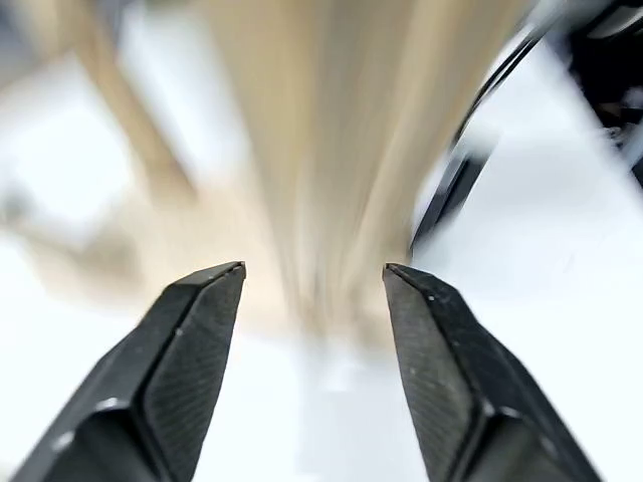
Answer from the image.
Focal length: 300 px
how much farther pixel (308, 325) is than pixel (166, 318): 10.4 centimeters
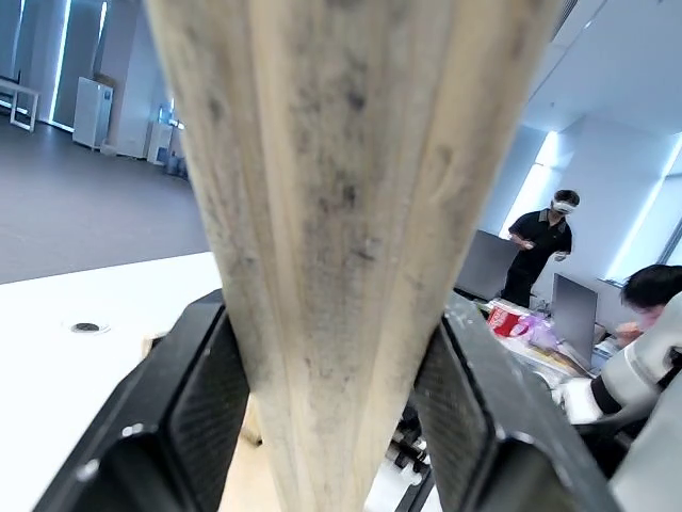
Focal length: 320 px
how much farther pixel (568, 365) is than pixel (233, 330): 87.9 centimeters
